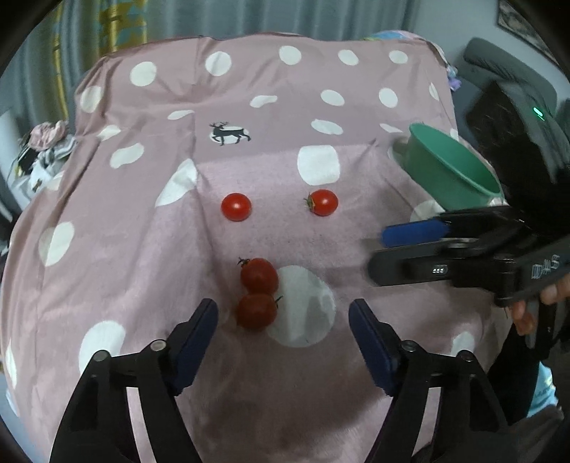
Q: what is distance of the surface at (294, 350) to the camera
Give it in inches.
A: 5.9in
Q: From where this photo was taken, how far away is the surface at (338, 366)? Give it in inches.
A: 5.6in
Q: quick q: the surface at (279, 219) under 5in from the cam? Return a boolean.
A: false
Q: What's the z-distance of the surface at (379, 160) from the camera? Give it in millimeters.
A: 288mm
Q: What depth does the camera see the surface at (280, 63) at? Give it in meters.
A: 0.438m
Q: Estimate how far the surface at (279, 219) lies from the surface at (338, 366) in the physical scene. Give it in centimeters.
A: 15.2cm
